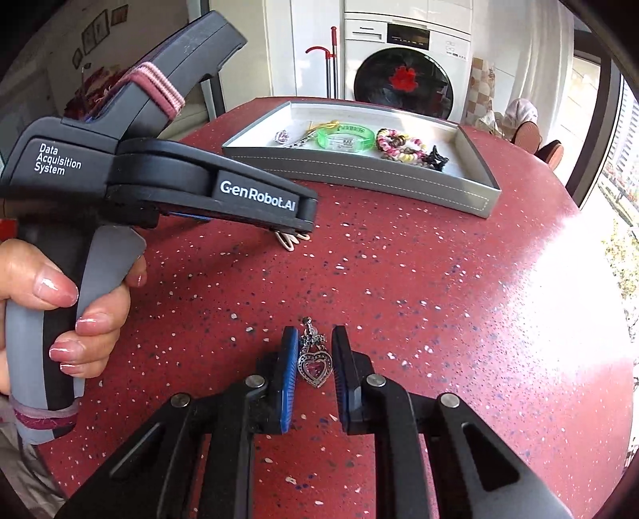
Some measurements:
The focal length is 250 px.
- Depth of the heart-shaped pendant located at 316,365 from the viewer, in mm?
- approximately 118 mm
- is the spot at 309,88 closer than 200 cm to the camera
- yes
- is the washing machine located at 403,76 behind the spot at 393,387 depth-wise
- yes
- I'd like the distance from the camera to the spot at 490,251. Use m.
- approximately 0.174 m
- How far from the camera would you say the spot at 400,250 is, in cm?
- approximately 17.6 cm
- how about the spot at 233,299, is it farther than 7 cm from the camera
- yes
